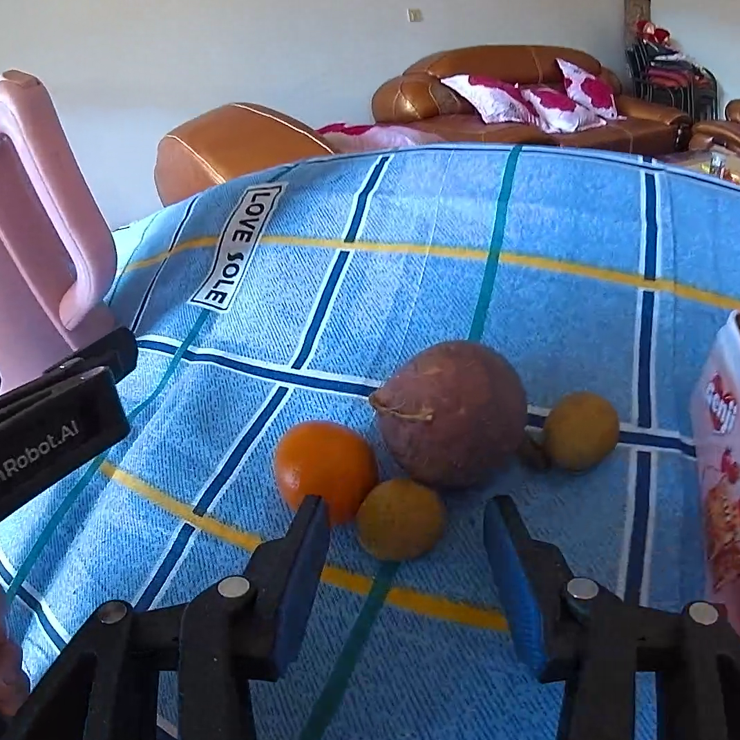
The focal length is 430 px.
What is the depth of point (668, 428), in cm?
14.5
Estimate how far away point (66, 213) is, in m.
0.15
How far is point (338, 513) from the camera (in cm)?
13.0
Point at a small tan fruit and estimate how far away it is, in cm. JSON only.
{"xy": [400, 519], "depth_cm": 11.9}
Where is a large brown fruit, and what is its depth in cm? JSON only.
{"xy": [450, 414], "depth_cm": 11.6}
